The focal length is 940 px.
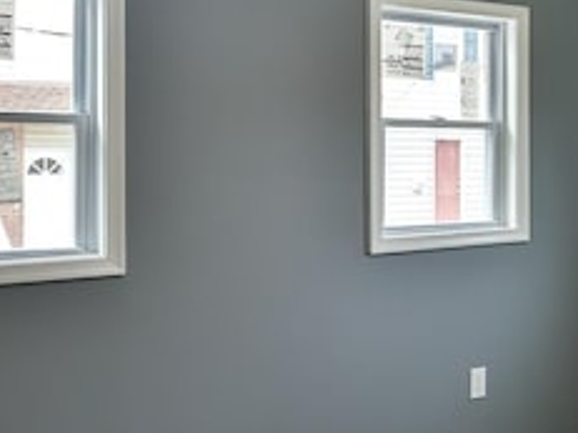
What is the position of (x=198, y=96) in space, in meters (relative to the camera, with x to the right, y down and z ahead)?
(-0.32, -0.44, 3.50)

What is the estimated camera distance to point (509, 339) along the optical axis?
14.1 feet

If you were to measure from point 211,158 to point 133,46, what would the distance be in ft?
1.61

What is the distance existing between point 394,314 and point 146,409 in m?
1.06

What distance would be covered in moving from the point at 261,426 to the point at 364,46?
1.53 m

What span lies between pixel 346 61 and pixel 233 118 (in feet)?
1.77

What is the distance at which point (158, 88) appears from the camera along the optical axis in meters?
3.43

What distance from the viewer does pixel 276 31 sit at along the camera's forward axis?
3.63 meters

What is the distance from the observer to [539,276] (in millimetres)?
4373

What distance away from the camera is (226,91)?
140 inches

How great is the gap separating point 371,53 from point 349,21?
0.16 metres

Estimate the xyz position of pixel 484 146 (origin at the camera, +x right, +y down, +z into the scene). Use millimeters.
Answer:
(897, -319, 4268)

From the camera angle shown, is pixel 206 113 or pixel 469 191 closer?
pixel 206 113

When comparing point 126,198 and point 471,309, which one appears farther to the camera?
point 471,309

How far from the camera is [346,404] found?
3897 millimetres

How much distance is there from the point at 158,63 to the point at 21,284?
86 centimetres

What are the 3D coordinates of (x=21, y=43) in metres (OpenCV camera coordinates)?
(-0.87, -0.58, 3.28)

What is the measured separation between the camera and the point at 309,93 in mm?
3714

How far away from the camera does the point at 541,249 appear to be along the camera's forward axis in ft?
14.3

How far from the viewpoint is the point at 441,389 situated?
412 centimetres
